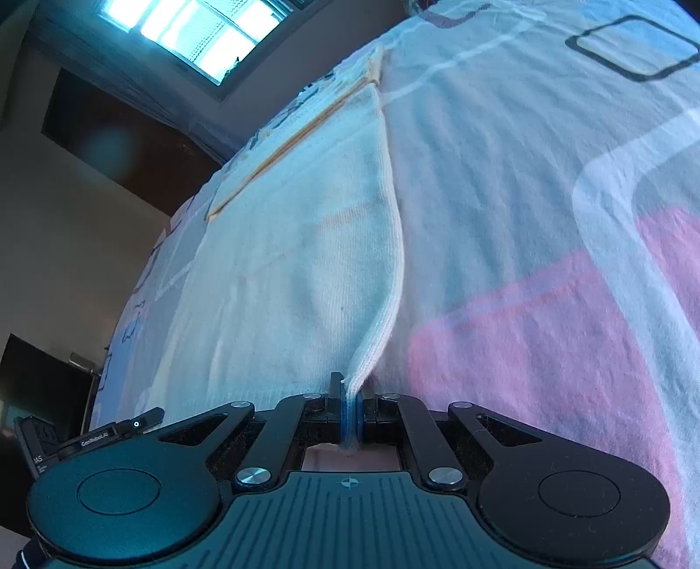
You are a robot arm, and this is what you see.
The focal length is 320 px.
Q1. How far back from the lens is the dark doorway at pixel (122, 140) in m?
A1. 1.910 meters

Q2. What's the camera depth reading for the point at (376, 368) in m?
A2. 0.152 meters

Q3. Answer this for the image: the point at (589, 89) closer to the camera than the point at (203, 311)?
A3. yep

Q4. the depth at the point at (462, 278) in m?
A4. 0.148 meters

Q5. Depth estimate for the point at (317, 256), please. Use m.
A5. 0.232 meters

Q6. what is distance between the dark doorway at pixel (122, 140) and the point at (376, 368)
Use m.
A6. 2.859 meters

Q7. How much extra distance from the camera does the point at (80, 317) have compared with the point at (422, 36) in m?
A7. 1.528 meters

